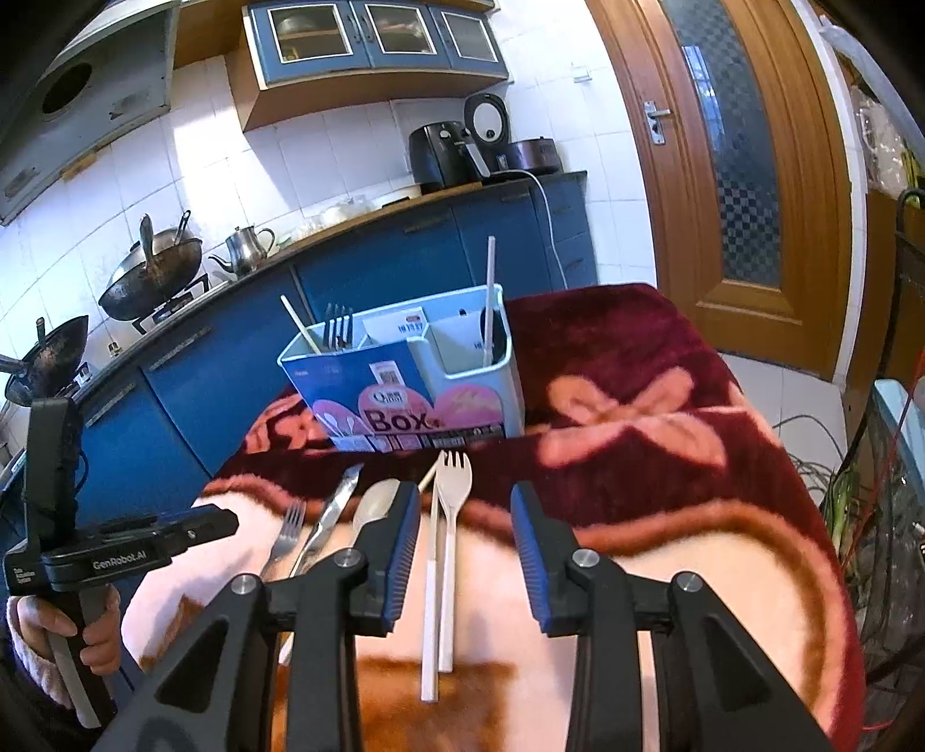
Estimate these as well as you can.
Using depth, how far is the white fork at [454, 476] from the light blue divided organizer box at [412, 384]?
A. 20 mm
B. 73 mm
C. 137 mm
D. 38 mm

B.

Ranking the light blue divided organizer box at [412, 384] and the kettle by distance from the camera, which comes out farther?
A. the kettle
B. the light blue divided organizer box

A.

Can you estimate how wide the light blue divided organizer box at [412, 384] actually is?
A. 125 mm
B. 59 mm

A.

